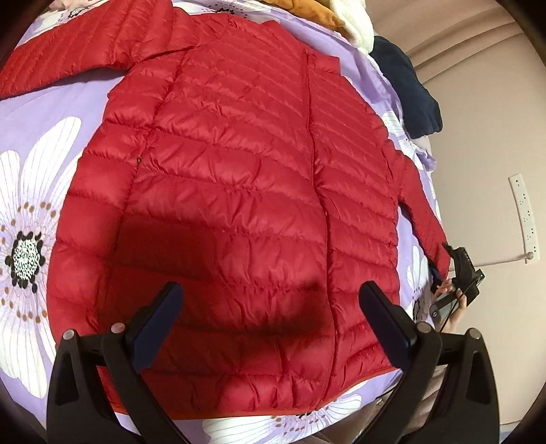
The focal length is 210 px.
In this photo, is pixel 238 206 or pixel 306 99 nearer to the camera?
pixel 238 206

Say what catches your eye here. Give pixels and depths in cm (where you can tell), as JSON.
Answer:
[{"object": "power strip", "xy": [526, 218]}, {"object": "purple flowered sheet", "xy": [37, 109]}, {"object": "red quilted puffer jacket", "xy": [232, 191], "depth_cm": 16.7}, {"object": "navy garment", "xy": [409, 89], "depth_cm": 43.1}]

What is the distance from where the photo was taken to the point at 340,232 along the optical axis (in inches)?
8.38

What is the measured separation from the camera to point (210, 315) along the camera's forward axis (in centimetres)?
12.5

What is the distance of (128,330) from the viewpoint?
0.061 metres

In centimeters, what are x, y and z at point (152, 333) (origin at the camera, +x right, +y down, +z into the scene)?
(-5.1, 4.7, 7.0)

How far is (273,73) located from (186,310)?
30.8 cm

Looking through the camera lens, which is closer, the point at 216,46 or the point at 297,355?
the point at 297,355

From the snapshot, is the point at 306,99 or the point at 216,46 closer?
the point at 216,46

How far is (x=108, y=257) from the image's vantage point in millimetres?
106

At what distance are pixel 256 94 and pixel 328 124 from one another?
11.8 cm

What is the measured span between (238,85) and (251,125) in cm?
6.6

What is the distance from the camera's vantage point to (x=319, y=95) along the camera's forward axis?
0.297 meters

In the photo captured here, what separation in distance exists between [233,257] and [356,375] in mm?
188

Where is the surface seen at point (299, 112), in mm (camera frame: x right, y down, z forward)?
(36, -150, 253)

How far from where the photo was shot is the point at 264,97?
0.223 metres

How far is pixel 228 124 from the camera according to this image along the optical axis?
184 millimetres

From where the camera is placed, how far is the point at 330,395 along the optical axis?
5.95 inches
